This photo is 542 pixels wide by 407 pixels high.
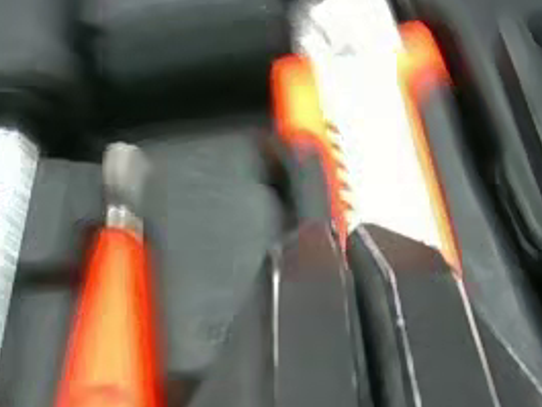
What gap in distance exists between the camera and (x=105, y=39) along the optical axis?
0.463 feet

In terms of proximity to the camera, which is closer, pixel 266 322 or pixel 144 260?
pixel 266 322

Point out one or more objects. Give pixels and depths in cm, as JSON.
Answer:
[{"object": "knife", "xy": [360, 119], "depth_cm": 12.1}]

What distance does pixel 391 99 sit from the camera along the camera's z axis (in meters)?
0.124

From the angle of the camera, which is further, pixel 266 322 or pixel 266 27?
pixel 266 27

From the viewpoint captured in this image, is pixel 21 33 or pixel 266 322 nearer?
pixel 266 322

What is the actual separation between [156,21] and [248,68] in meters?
0.017

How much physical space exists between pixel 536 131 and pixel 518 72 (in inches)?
0.44

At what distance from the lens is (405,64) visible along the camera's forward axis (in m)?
0.130

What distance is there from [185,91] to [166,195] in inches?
1.15

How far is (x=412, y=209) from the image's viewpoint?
0.109 metres

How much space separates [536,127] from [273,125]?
0.039 metres

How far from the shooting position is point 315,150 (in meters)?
0.118

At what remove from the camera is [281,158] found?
120 mm

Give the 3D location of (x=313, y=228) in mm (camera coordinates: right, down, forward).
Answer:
(5, 3, 96)

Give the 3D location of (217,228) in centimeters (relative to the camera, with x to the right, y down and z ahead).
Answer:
(-0.7, 0.4, 11.4)

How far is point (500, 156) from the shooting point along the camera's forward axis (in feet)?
0.384

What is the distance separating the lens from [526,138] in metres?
0.115
